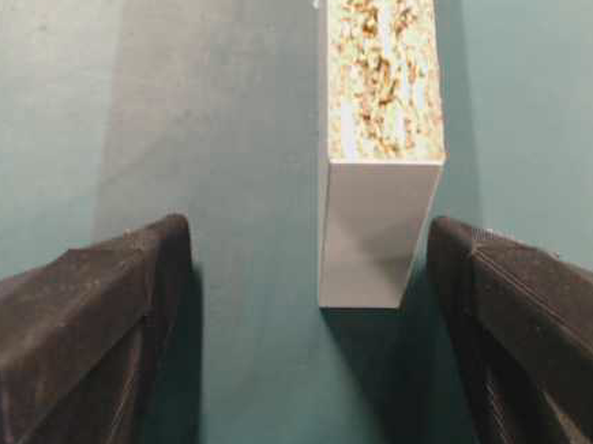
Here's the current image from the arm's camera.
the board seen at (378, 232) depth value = 13.4 cm.
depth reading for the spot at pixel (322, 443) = 13.4 cm.
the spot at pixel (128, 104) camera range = 15.9 cm.
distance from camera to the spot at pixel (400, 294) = 14.9 cm.
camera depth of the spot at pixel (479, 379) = 13.2 cm.
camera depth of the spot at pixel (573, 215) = 15.1 cm.
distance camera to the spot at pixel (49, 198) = 15.1 cm.
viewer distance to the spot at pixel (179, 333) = 14.1 cm.
